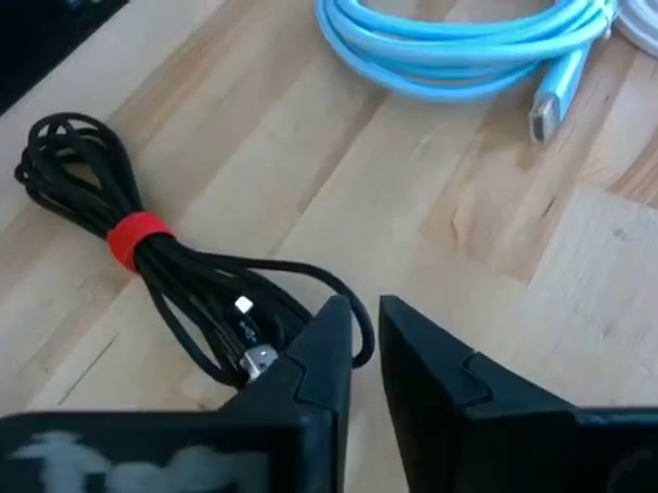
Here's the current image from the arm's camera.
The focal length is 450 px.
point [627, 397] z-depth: 0.130 metres
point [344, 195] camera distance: 0.180 metres
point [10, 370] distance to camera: 0.166 metres
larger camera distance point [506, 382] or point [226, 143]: point [226, 143]
